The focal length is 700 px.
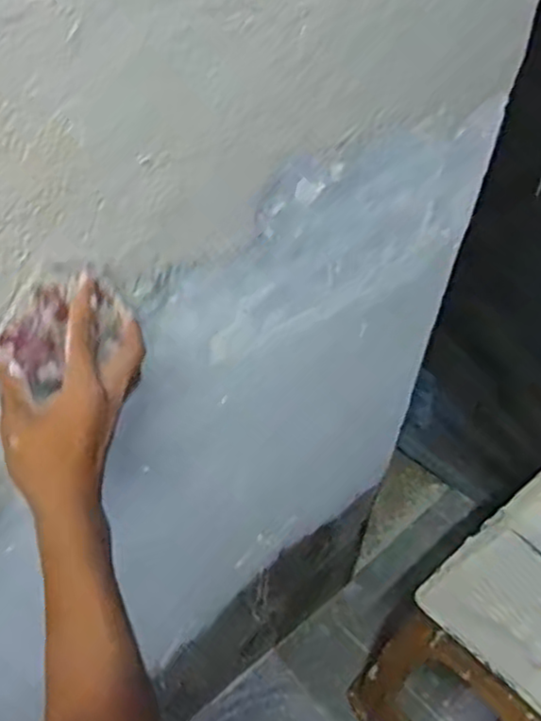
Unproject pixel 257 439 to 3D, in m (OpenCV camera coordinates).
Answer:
(-0.024, 0.099, 0.884)

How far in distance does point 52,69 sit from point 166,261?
0.201 m

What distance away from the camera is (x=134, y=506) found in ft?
2.457

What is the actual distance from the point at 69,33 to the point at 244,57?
0.152 meters

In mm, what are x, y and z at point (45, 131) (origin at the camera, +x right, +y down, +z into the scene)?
(-143, -144, 424)

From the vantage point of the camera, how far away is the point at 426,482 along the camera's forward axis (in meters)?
1.802

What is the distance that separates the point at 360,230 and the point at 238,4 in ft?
1.046

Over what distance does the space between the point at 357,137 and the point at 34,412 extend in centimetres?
39.8

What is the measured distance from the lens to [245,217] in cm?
61.6

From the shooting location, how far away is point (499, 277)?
1.256m

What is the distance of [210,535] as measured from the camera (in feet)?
3.126

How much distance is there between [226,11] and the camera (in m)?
0.479

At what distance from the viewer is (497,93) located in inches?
31.82

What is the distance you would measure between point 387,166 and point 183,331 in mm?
272

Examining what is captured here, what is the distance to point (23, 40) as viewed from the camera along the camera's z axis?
381 millimetres

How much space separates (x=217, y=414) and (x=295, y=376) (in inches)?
4.89

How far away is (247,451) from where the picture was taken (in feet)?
2.898

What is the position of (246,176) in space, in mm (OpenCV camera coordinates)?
(-24, -154, 588)
